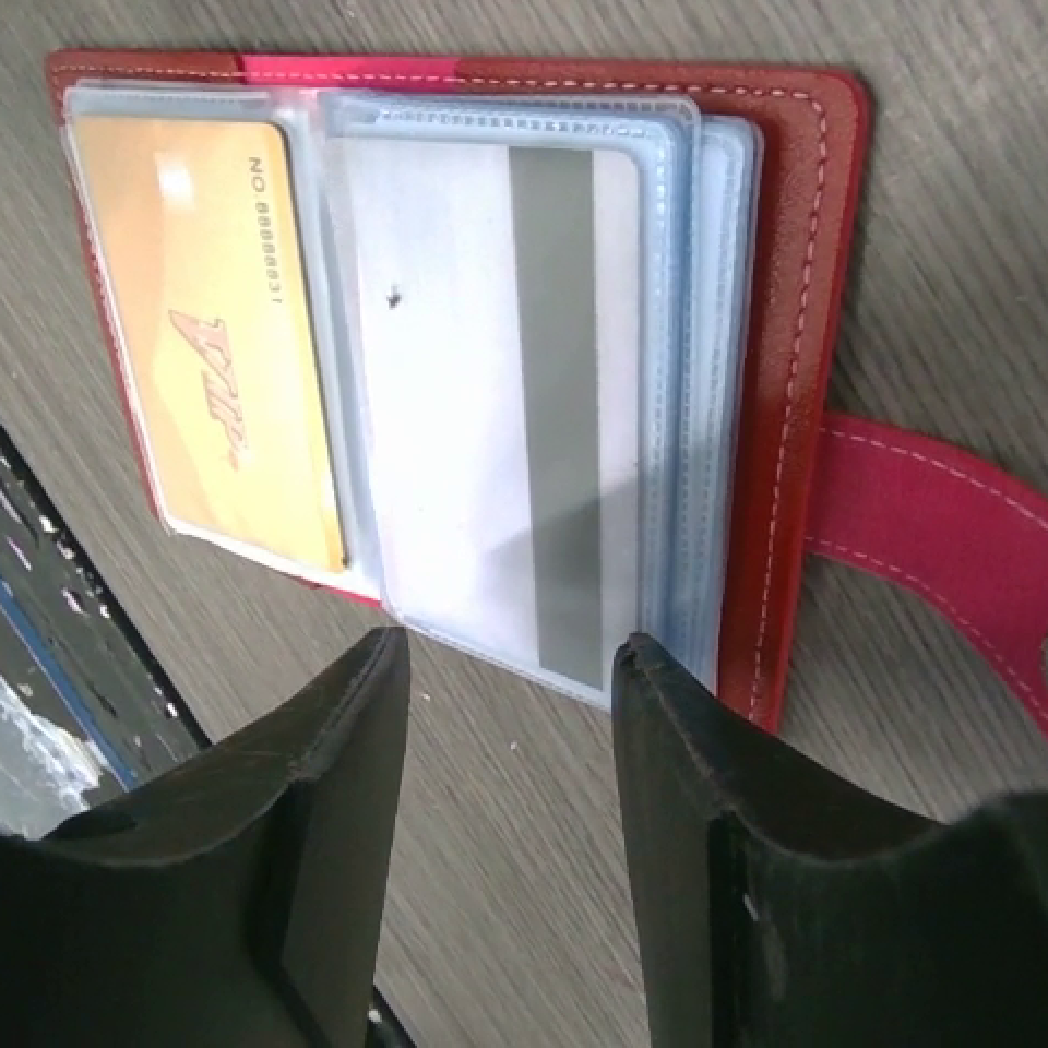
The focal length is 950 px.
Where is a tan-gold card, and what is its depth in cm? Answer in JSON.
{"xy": [191, 206], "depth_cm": 16.7}
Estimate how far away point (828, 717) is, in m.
0.149
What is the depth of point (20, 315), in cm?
23.7
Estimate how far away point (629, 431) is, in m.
0.131
